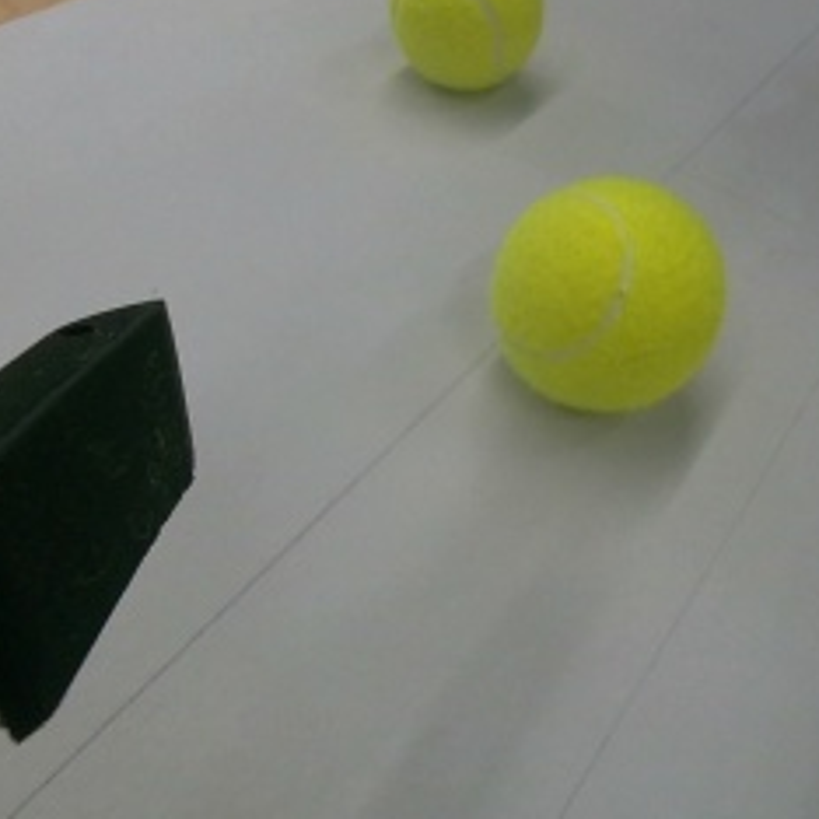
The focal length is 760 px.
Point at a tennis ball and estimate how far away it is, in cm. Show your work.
Pixel: (610, 267)
Edges: (607, 176), (607, 411)
Span in pixels = 411 - 176 = 235 px
True span ≈ 6.3 cm
Depth = focal length × true span / span in pixels = 760 × 6.3 / 235 = 20.4 cm
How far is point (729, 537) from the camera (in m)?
0.21
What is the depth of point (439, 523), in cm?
20.5
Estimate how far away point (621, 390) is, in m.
0.20
